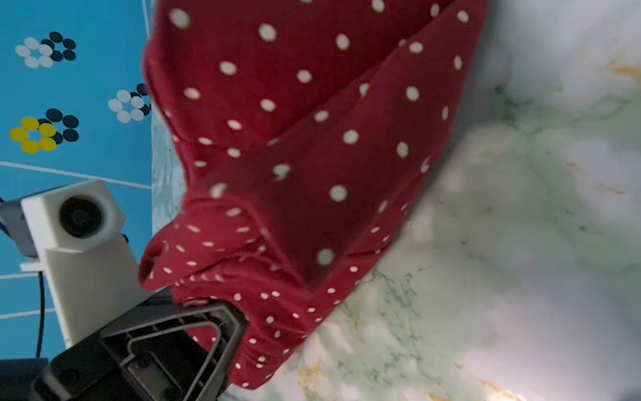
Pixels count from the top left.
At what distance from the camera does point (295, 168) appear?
roughly 93 millimetres
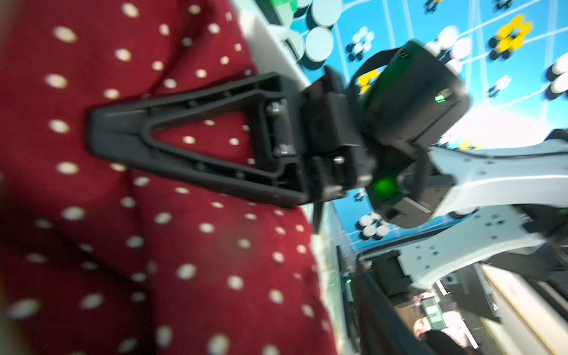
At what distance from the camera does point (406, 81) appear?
roughly 143 millimetres
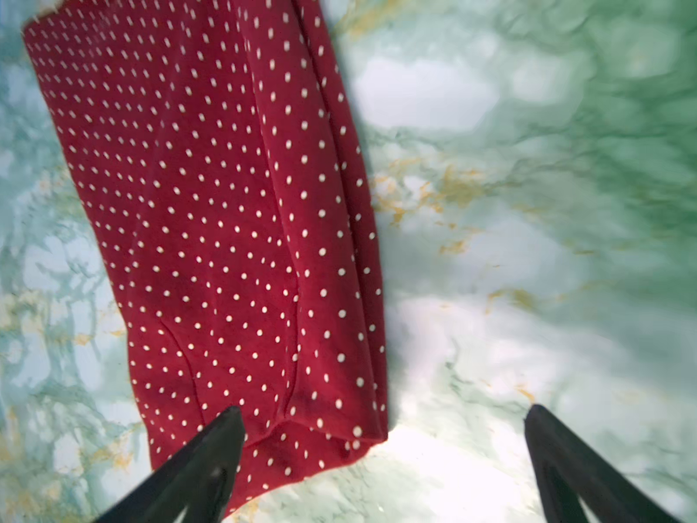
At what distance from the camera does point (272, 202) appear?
roughly 193 millimetres
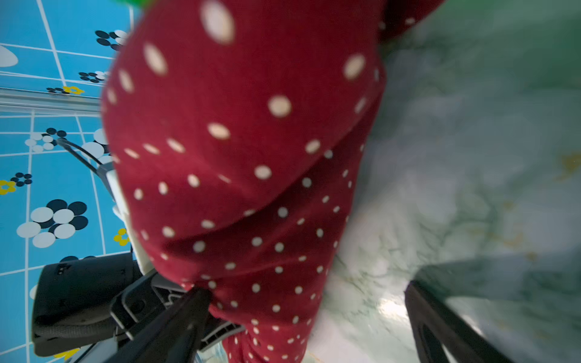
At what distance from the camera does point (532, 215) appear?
roughly 67 millimetres
